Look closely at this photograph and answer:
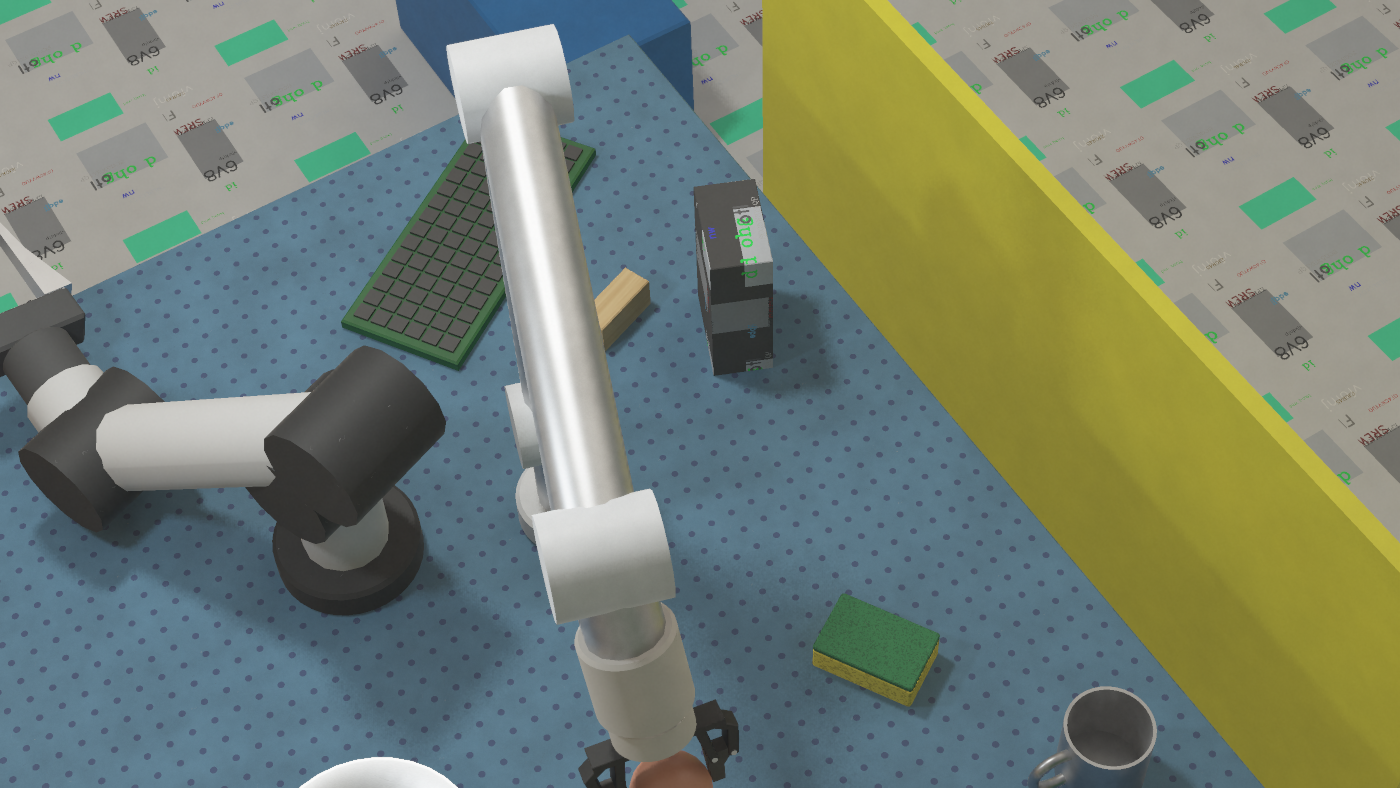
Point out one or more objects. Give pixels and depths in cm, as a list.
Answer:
- sponge (875, 649): 206.2 cm
- mug (1101, 743): 203.8 cm

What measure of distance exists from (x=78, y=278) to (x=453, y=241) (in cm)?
113.9

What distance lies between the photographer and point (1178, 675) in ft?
8.208

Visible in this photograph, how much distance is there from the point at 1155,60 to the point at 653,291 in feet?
4.662

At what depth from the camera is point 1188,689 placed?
2.496 m

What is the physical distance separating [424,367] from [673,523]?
30.4 cm

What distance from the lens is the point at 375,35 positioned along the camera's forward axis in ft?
11.699

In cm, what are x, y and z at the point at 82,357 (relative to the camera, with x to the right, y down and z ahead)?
(-56.9, -3.4, 217.2)

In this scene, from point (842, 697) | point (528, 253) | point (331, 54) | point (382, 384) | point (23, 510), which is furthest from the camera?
point (331, 54)

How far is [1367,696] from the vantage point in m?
2.161

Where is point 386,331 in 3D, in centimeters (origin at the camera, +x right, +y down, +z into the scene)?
(-30.6, -6.1, 230.0)

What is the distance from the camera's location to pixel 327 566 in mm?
2118

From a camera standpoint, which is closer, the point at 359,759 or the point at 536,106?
the point at 536,106

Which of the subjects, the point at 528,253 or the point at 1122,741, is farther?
the point at 1122,741

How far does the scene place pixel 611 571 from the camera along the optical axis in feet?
5.074

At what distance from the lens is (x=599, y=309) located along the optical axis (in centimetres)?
227.9

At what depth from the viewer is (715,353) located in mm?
2247

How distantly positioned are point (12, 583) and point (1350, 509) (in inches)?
47.42
